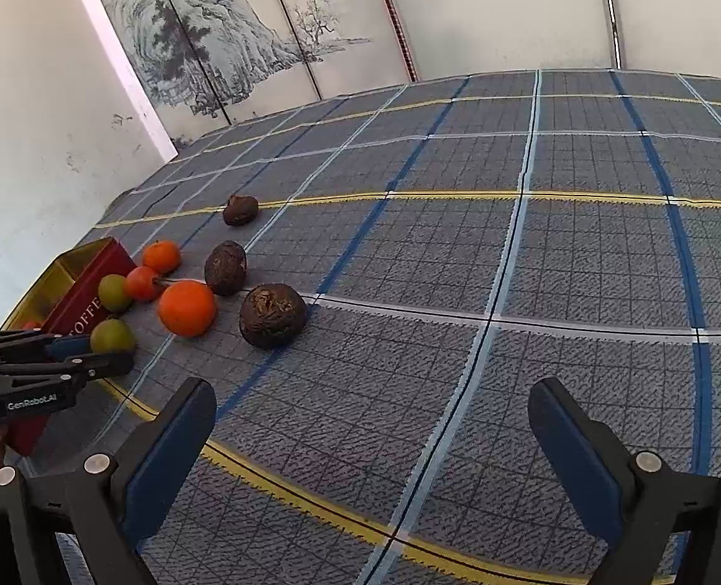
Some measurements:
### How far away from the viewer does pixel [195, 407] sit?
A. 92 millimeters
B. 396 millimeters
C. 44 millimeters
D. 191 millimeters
A.

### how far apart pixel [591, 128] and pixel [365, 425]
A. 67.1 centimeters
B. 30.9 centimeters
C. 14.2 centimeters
B.

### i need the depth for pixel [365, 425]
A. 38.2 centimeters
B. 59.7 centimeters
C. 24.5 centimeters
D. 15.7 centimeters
D.

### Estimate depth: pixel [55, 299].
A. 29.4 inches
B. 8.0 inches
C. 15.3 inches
C.

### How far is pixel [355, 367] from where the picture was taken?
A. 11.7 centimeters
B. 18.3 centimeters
B.

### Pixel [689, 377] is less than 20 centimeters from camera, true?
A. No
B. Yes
B.

